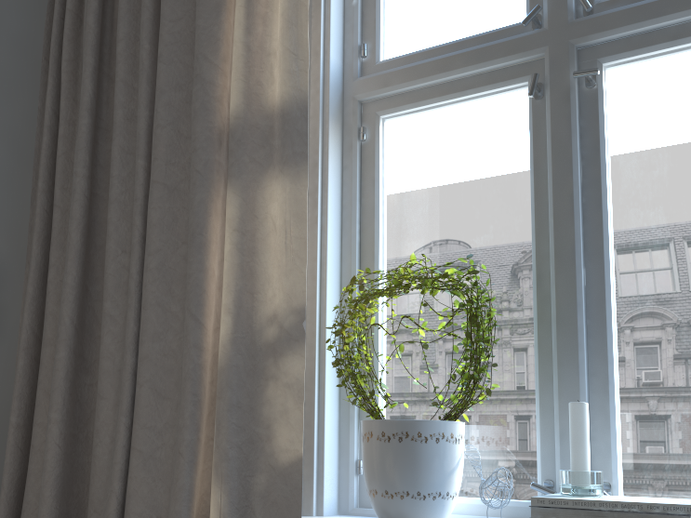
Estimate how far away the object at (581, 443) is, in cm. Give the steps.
Edges: (581, 401), (581, 496)
Actual size ≈ 17.2 cm
Size in pixels = 496 − 401 = 95 px
Focal length ≈ 820 px
Distance = focal length × actual size ÷ size in pixels = 820 × 17.2 ÷ 95 = 148.5 cm
